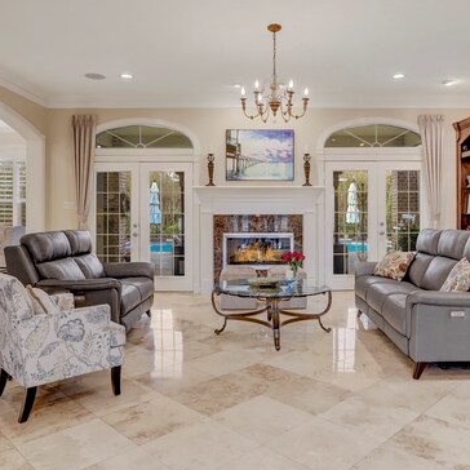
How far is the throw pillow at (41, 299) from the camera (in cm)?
269.1
